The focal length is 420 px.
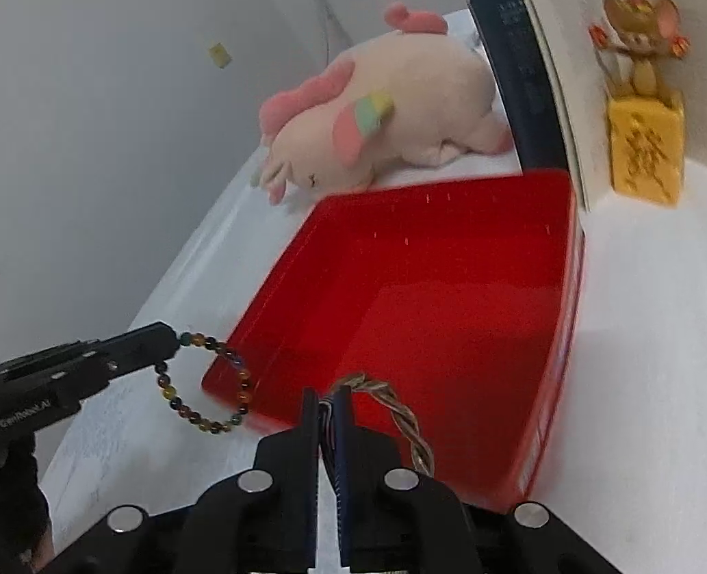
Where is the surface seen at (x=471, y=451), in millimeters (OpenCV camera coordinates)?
(77, 105, 248)

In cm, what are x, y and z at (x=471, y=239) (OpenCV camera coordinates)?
(10.9, -4.3, 37.3)

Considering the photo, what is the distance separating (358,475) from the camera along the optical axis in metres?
0.08

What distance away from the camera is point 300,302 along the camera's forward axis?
0.40m

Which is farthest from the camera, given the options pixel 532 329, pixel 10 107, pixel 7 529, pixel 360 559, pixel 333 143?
pixel 10 107

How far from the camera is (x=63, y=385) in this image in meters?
0.15

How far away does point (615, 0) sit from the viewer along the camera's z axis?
0.22 metres

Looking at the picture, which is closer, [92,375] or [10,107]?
[92,375]

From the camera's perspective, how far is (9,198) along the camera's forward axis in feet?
2.78

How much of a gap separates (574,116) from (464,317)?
0.18 meters

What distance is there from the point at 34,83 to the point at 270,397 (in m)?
1.21

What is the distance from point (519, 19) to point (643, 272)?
215 millimetres

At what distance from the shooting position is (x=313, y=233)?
1.350 ft

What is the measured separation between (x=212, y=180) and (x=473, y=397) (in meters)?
1.37

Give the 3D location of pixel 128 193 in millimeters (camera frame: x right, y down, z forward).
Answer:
(-704, -299, 1164)

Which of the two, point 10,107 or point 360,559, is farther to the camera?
point 10,107

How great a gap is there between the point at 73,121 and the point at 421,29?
3.636 ft

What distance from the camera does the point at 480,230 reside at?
1.184 feet

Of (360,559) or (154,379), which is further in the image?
(154,379)

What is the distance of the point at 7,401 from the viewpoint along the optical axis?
0.12 m

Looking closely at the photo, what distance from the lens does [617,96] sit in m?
0.27

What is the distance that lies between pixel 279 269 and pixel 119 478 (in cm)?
31.0

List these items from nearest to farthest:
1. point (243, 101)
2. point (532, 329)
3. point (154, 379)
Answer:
point (532, 329) < point (154, 379) < point (243, 101)
